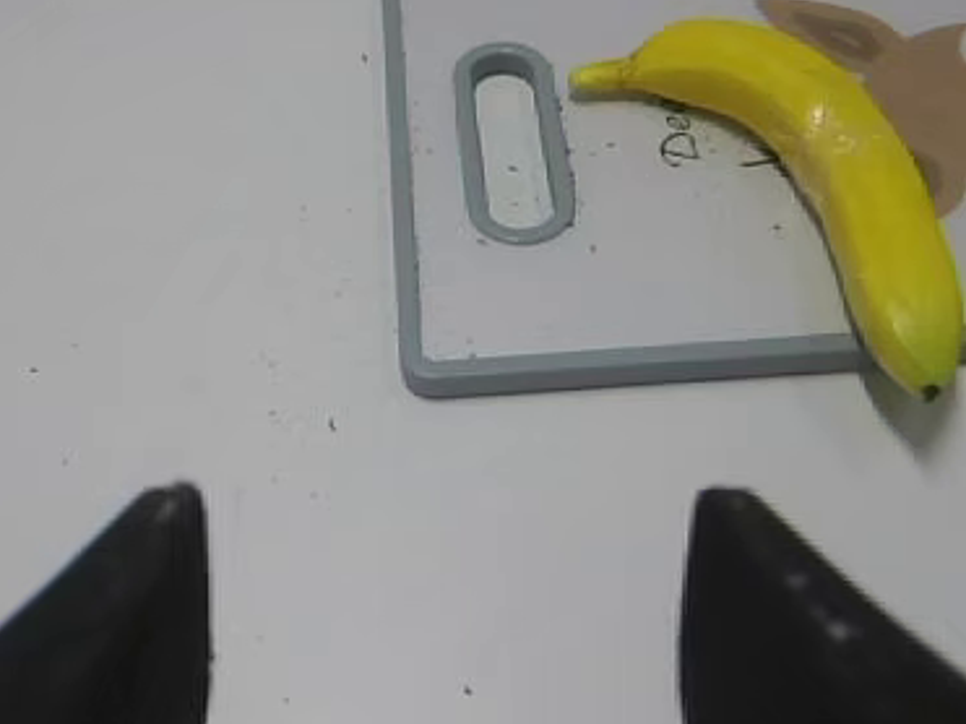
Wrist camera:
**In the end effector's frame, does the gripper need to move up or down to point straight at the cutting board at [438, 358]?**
down

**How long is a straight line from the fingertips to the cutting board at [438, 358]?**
12.2 in

